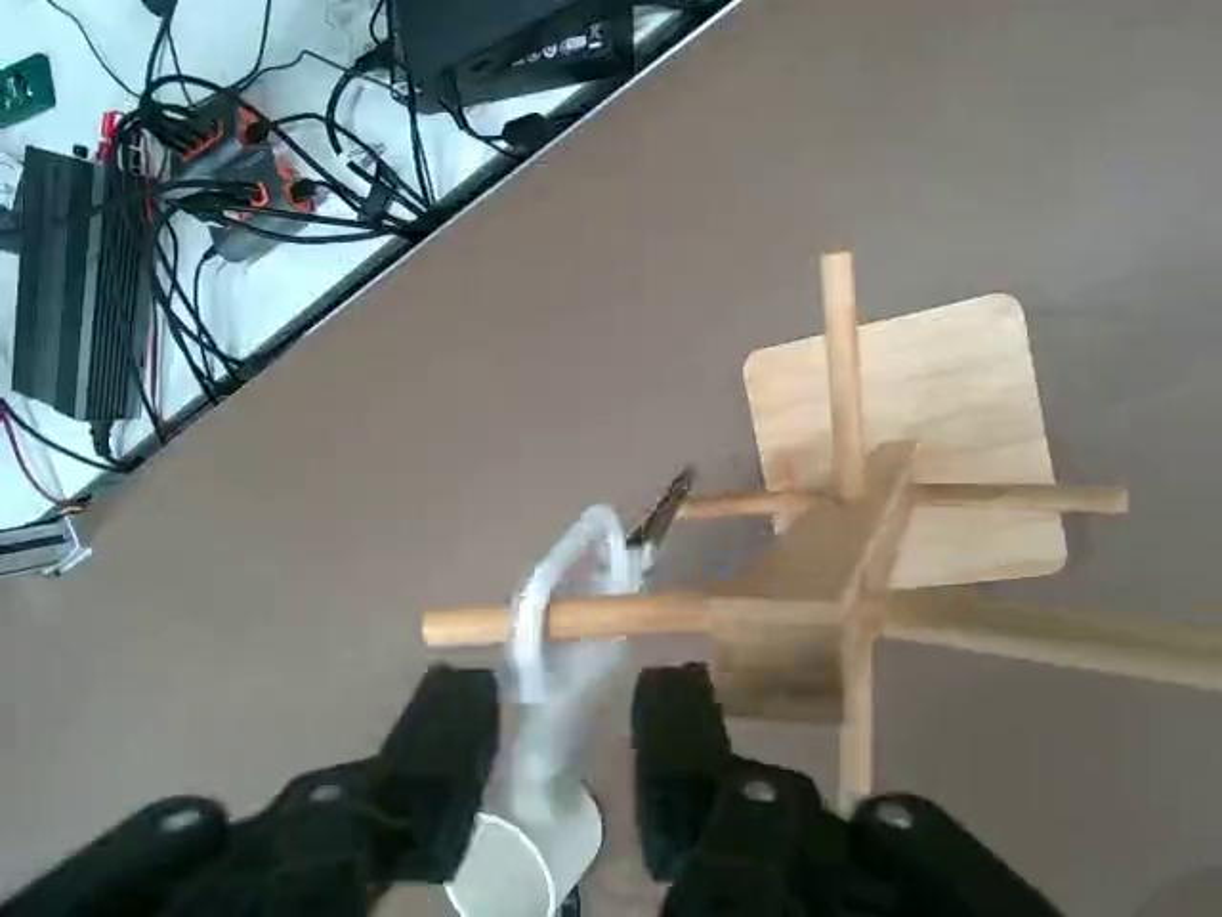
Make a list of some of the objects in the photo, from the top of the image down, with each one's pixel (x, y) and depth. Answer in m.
black power supply: [457, 54], 0.483 m
black power supply: [83, 316], 0.697 m
white mug: [516, 864], 0.567 m

